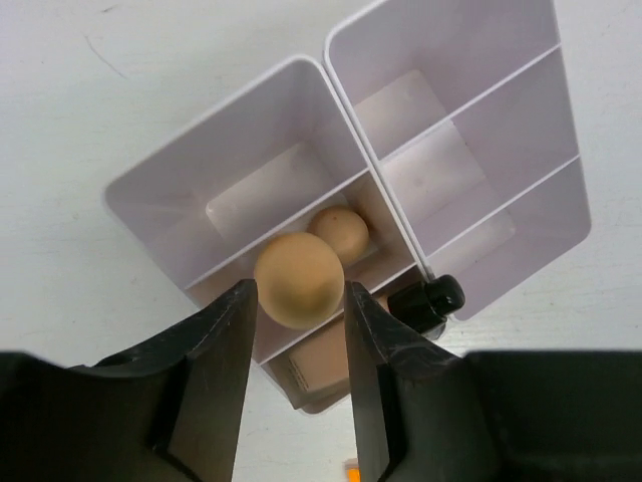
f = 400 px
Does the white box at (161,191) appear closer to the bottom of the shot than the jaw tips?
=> No.
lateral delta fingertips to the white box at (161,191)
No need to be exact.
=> 6 centimeters to the left.
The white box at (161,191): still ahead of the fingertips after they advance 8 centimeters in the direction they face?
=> No.
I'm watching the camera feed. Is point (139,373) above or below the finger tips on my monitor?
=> Point (139,373) appears below the finger tips in the image.
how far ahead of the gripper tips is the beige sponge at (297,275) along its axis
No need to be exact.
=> ~1 centimeter.
